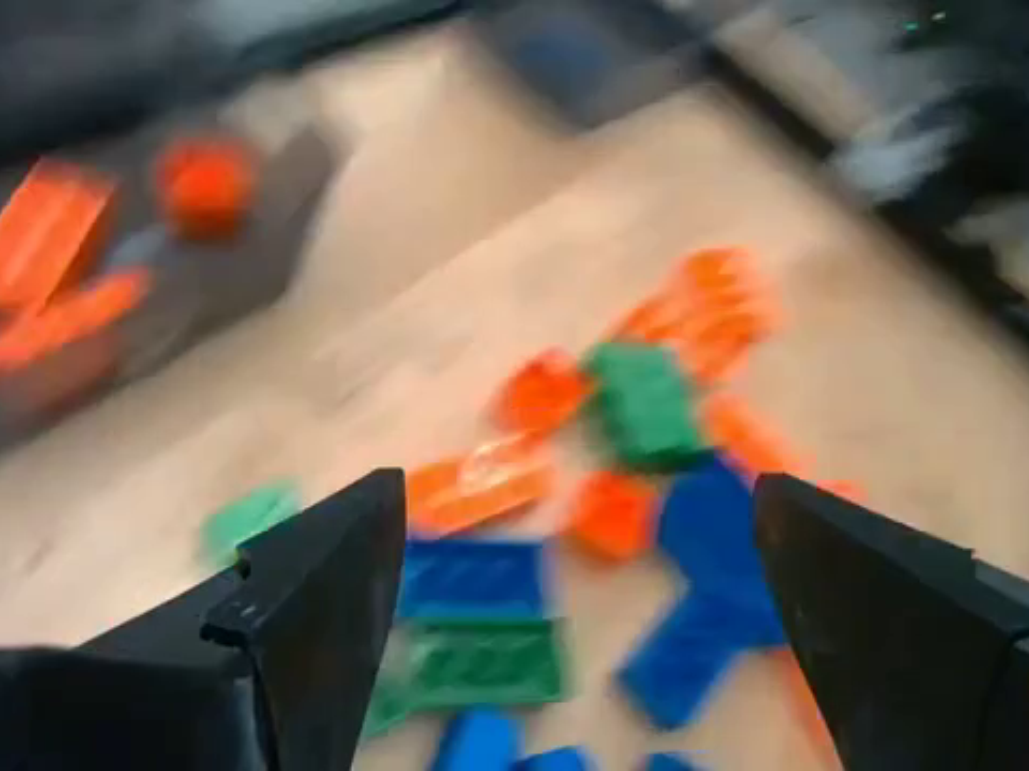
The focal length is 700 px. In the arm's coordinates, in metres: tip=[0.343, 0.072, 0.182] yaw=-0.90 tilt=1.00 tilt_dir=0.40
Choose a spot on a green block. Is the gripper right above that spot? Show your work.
Green block: at (266, 506)
Where the gripper would land: (345, 714)
Offset right in the image: about -0.044 m
Offset up in the image: about 0.064 m
Image right, in the arm's axes = (cos(yaw), sin(yaw)) = (cos(-0.90), sin(-0.90)) = (0.622, -0.783)
Image up, in the arm's axes = (-sin(yaw), cos(yaw)) = (0.783, 0.622)
Move = offset right * image right + offset up * image up = -0.044 * (0.622, -0.783) + 0.064 * (0.783, 0.622) = (0.023, 0.074) m
New position = tip + move = (0.343, 0.072) + (0.023, 0.074) = (0.366, 0.146) m
Distance to move = sqrt(0.023^2 + 0.074^2) = 0.077 m
Lined up (within 0.02 m)? 0.077 >= 0.02, so no
